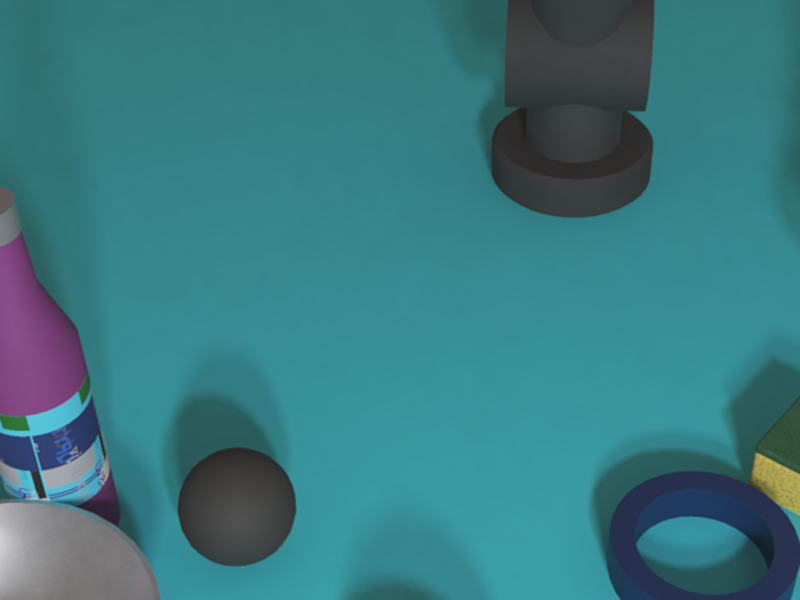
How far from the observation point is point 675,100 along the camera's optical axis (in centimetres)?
115.9

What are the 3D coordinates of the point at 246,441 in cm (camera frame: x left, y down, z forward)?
(9.7, 8.9, 86.2)

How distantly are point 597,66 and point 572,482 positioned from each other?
12.15 inches

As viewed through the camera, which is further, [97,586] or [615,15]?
[615,15]

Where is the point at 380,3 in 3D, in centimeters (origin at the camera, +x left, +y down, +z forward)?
(1.9, -28.3, 130.9)

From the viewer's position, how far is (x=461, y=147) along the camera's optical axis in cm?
111.3

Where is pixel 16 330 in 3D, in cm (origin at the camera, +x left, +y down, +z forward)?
(19.5, 1.5, 69.6)

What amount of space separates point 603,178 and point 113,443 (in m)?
0.41

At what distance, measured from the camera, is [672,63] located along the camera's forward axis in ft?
3.96

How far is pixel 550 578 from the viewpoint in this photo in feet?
2.53

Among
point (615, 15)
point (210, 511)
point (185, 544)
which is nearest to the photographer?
point (210, 511)

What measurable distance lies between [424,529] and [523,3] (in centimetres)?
38.9

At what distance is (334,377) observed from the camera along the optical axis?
2.970 feet

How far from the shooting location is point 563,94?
0.98 metres

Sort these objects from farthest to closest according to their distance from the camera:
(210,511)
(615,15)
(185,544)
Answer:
(615,15) > (185,544) > (210,511)

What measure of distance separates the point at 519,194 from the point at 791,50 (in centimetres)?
34.5

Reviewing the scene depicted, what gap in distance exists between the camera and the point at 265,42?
125.7 cm

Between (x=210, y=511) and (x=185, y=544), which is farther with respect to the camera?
(x=185, y=544)

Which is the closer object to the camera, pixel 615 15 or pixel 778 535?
pixel 778 535

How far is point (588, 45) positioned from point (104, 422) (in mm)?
419

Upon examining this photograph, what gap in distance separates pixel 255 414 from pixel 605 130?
0.34 metres

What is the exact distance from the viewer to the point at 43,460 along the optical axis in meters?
0.74

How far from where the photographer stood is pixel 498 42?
1.24 m
